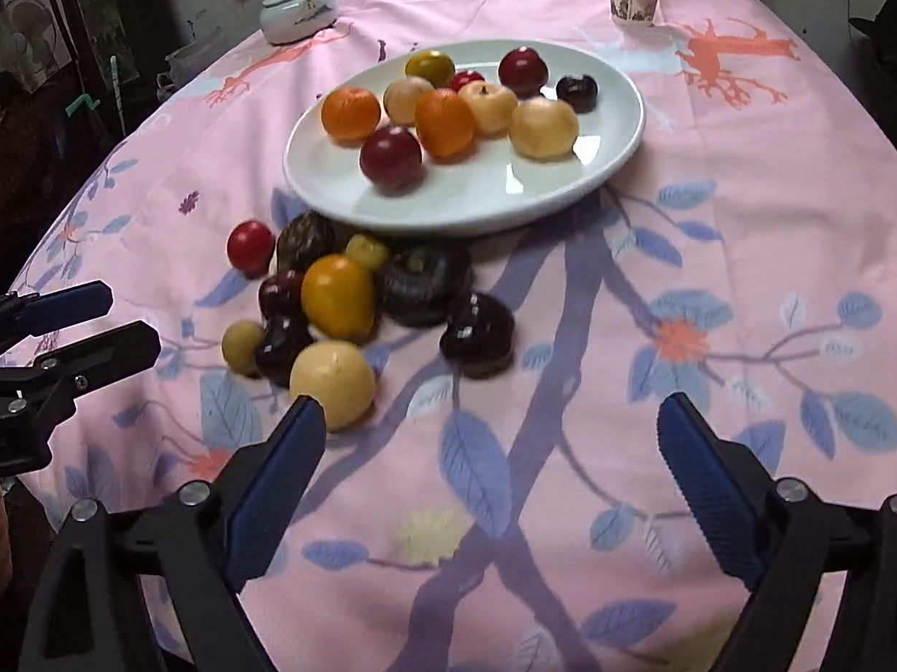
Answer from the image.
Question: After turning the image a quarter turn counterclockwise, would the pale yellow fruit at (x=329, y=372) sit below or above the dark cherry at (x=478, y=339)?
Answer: below

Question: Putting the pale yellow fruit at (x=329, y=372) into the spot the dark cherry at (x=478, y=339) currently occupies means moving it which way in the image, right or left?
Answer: right

